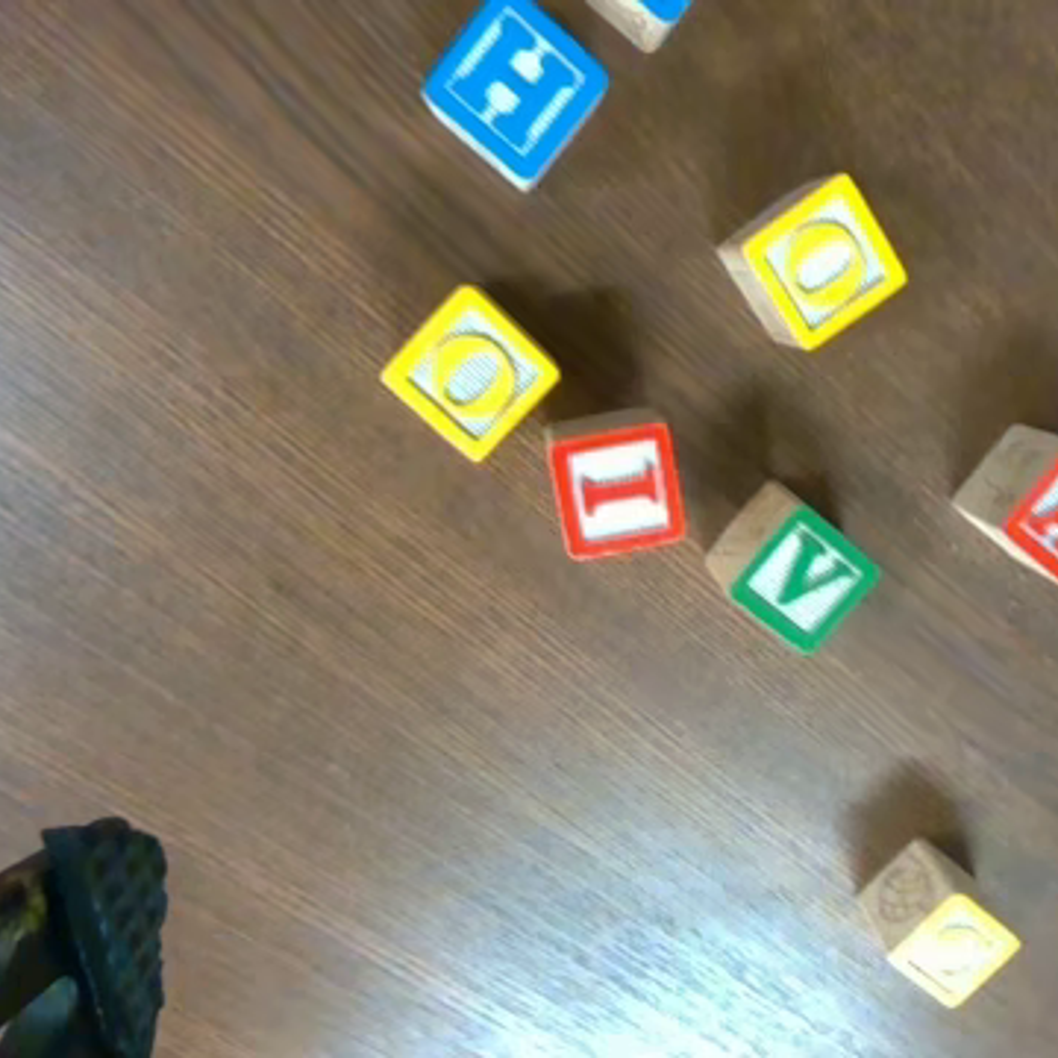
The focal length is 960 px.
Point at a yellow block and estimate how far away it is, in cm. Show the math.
Location: (471, 371)
Edges: (421, 328), (522, 418)
Size in the image = √((522 − 421)² + (418 − 328)²) = 135 px
Real size ≈ 3.1 cm
Depth = focal length × real size / size in the image = 960 × 3.1 / 135 = 22.0 cm
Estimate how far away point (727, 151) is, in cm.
24.5
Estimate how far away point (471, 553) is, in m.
0.265
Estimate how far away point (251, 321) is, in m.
0.243
